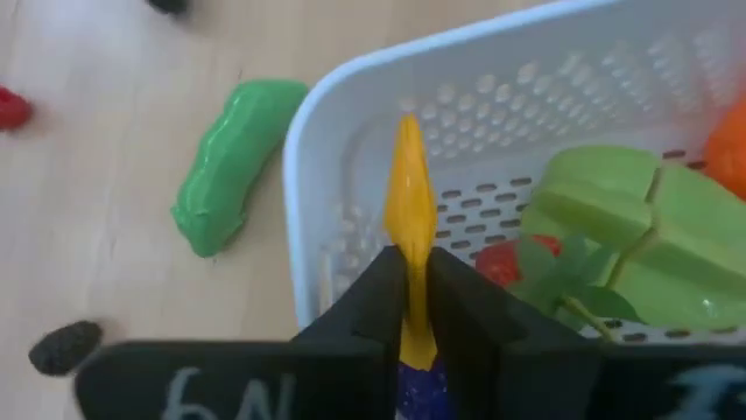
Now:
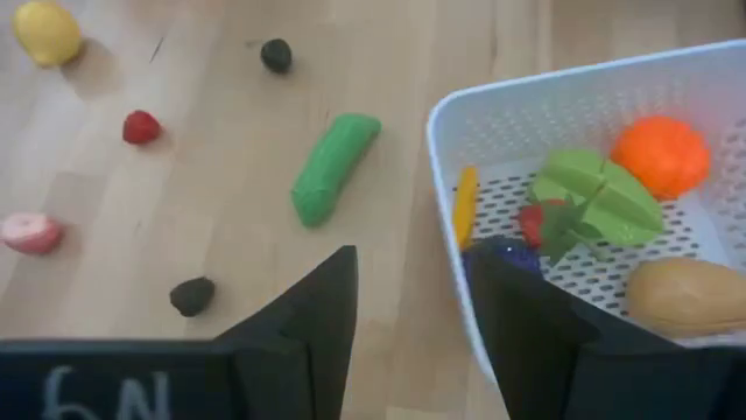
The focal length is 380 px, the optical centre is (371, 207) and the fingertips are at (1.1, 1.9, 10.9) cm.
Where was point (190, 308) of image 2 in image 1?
[57, 363]
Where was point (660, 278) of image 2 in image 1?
out of view
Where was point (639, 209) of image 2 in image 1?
[732, 276]
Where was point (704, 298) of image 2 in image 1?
out of view
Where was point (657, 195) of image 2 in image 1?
out of view
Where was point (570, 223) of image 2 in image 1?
[572, 286]
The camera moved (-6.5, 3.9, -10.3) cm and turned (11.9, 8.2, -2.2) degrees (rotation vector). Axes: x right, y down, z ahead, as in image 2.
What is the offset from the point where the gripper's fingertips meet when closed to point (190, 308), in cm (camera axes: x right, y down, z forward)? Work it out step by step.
Match in image 1: (57, 363)
Lens distortion: small
With the camera's turn undone = (57, 363) rotated by (-11.9, -8.2, 2.2) degrees = (-109, 484)
Parallax in x = -109 - 190 = -299 px
Pixels from centre = -109 - 371 = -480 px
Depth = (focal length * move right - pixels from centre * move ahead) / parallax = (380 * (-6.5) - (-480) * (-10.3)) / (-299) = (-2470 - 4944) / (-299) = -7414 / (-299) = 24.8 cm
Right of the camera = (x - centre x) * depth / focal length = (190 - 371) * 24.8 / 380 = -11.8 cm
Down from the camera = (y - centre y) * depth / focal length = (308 - 207) * 24.8 / 380 = 6.6 cm
From the fingertips = (right, down, depth) - fingertips = (-11.8, 6.6, 24.8) - (1.1, 1.9, 10.9) = (-12.9, 4.7, 13.9) cm
If I closed now, would that point be between the fingertips? no
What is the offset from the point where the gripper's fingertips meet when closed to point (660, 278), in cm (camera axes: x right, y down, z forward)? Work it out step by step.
Match in image 1: out of view, so can't triangulate
Depth ~ 21.6 cm
Right of the camera ~ 16.6 cm
Down from the camera ~ 4.1 cm
From the fingertips = (right, down, depth) - fingertips = (16.6, 4.1, 21.6) - (1.1, 1.9, 10.9) = (15.5, 2.2, 10.7) cm
If I closed now, would that point be between the fingertips? no
